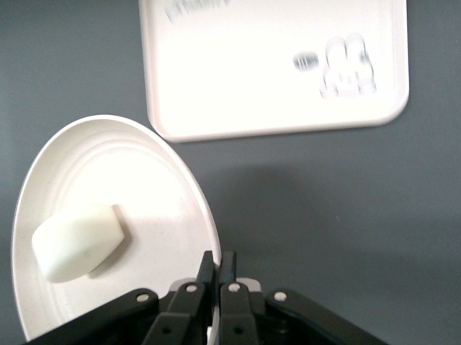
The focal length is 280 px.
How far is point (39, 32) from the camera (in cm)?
41.7
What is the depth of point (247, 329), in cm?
8.8
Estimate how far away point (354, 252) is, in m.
0.329
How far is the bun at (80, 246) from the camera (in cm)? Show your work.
Real size ≈ 4.7 cm
Endpoints: (65, 209), (90, 271)
Size in pixels = √((90 - 65)² + (271 - 209)²) = 67 px
Depth = focal length · real size / size in pixels = 280 · 4.7 / 67 = 19.6 cm
